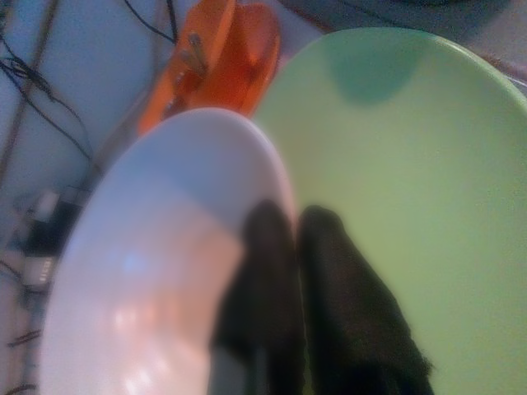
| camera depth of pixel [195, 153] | 6.4 in |
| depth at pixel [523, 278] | 3.9 in |
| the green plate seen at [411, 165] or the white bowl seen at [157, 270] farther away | the white bowl |
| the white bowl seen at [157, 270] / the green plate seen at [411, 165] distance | 5.6 in |
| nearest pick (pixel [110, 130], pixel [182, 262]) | pixel [182, 262] |
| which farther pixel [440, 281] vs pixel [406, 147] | pixel [406, 147] |
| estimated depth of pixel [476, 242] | 4.4 in |
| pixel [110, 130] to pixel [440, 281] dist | 21.6 in |
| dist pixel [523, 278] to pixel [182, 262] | 6.0 in |
